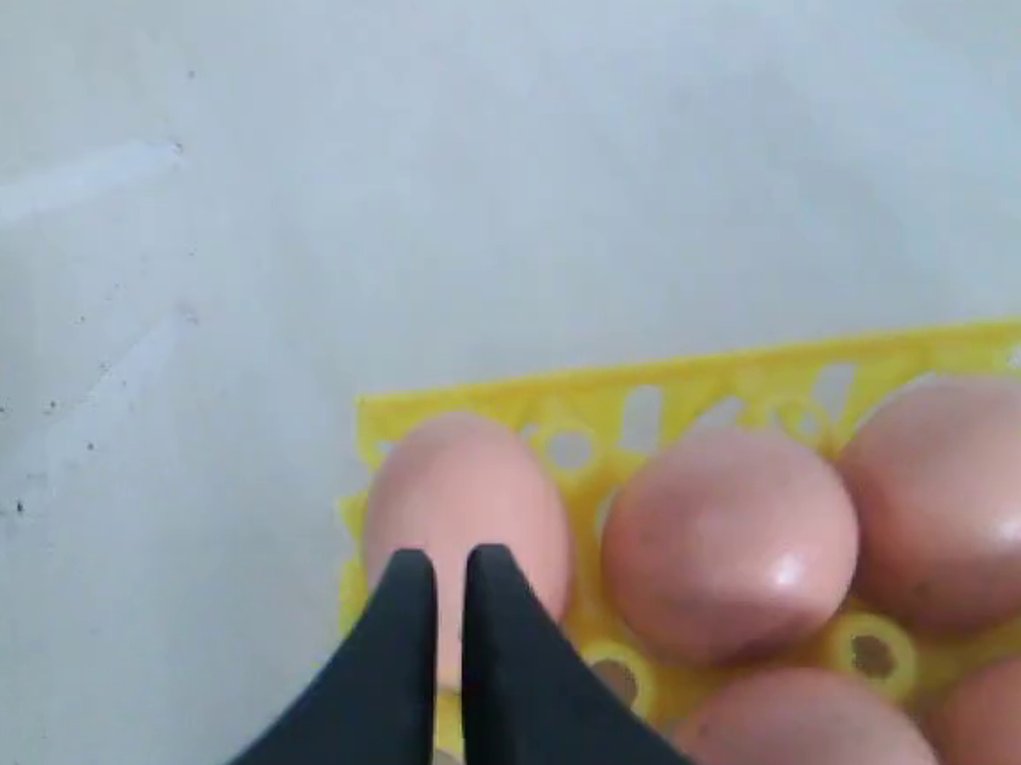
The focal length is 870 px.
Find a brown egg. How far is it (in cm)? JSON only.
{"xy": [730, 535], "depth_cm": 15.2}
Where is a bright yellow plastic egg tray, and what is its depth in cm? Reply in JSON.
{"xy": [592, 421], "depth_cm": 24.1}
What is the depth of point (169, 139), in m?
0.32
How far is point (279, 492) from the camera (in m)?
0.24
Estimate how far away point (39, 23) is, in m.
0.36
